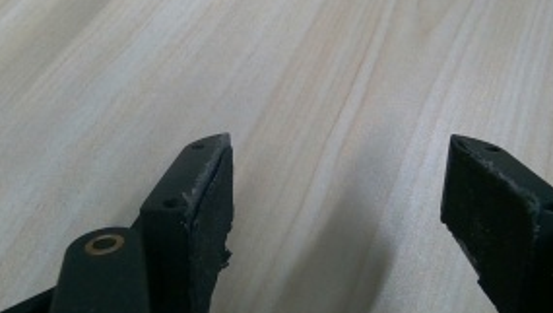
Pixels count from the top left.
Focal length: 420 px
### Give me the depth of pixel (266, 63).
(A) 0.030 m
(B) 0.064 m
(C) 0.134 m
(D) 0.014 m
C

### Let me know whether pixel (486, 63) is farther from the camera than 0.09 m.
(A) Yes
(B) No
A

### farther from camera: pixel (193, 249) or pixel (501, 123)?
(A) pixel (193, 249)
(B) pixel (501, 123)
B

